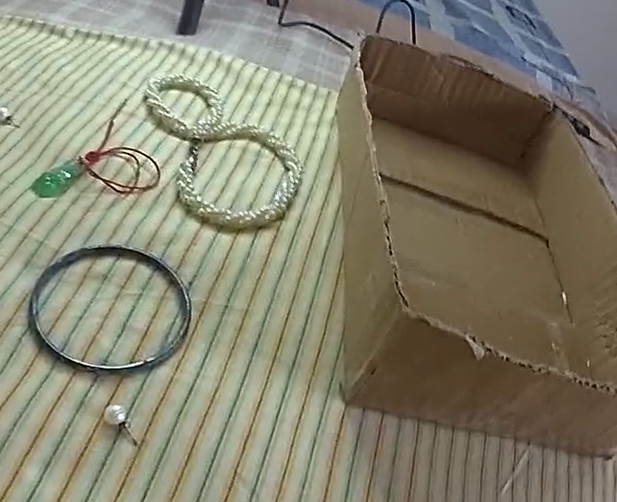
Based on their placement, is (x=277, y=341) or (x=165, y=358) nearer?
(x=165, y=358)

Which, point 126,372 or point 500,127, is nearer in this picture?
point 126,372

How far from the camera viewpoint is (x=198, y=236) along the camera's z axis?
0.955 ft

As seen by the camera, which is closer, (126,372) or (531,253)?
(126,372)

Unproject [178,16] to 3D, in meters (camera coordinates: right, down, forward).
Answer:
(-0.101, -0.209, 0.487)

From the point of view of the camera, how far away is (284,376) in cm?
25.1

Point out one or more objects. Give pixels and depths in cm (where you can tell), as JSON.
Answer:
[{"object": "dark bangle", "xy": [108, 307]}, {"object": "cardboard box", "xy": [475, 247], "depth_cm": 35.8}]

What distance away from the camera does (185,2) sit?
1.543ft

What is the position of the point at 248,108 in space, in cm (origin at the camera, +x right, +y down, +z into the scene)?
(-3.7, -9.6, 39.2)

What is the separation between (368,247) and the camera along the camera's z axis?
0.26m

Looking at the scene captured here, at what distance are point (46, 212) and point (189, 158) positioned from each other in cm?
8.9

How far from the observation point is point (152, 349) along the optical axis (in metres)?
0.24

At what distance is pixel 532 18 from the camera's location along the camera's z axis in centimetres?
105.1

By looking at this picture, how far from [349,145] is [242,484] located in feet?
0.67

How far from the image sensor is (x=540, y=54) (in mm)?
853

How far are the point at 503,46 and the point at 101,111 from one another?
629mm

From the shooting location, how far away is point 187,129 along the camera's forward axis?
0.35m
